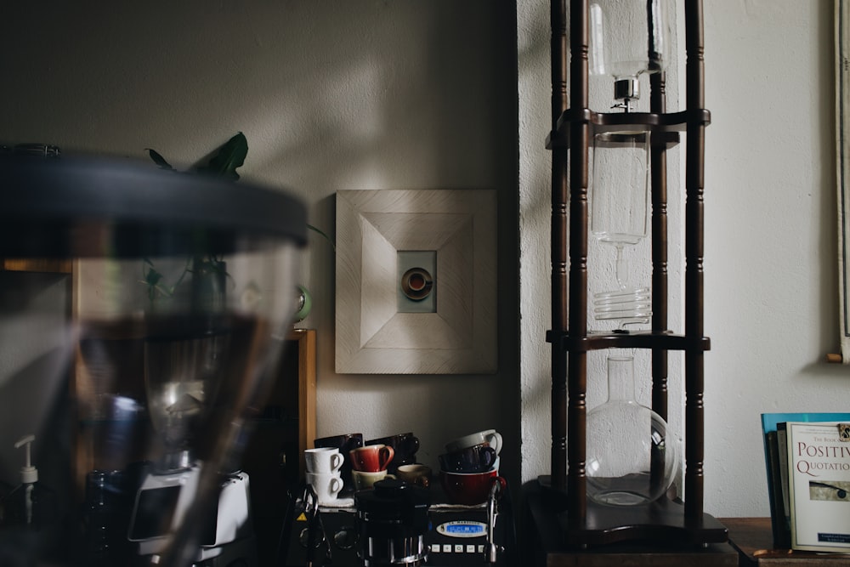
approx. length of the coffee mug at [470, 486]	0.12m
